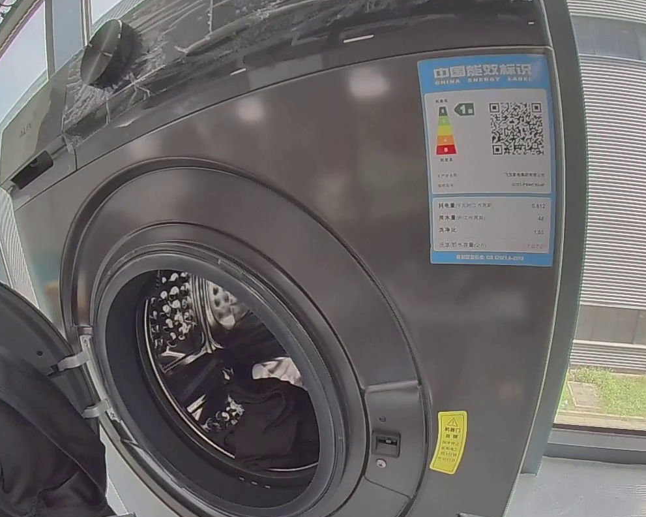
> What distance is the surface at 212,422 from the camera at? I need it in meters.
Looks like 0.432m.
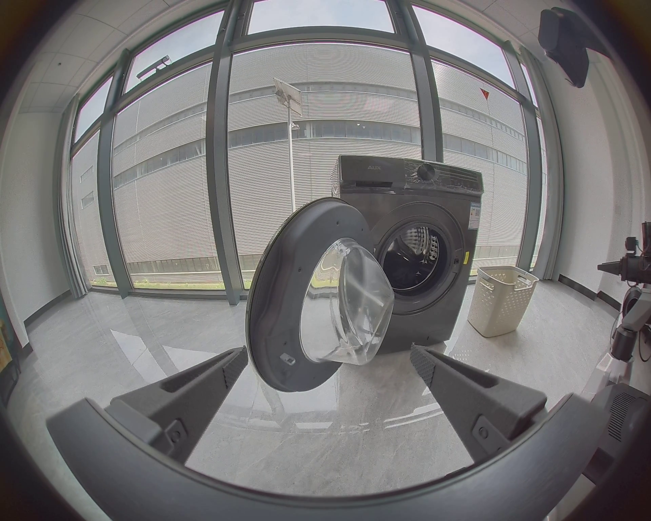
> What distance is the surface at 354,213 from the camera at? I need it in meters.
Looks like 0.392m.
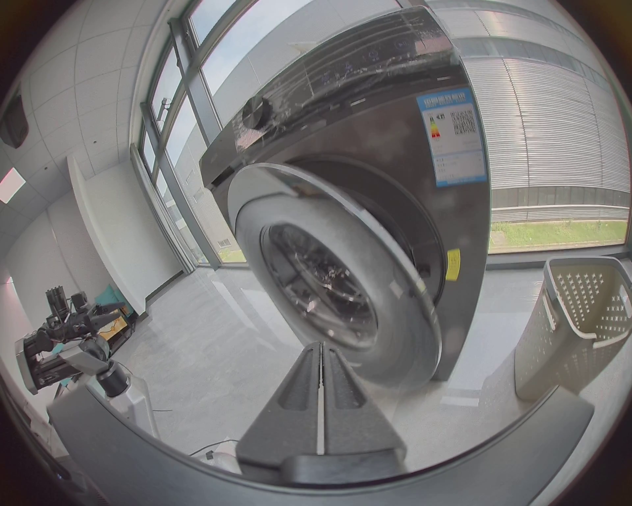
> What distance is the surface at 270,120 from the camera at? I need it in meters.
Looks like 0.234m.
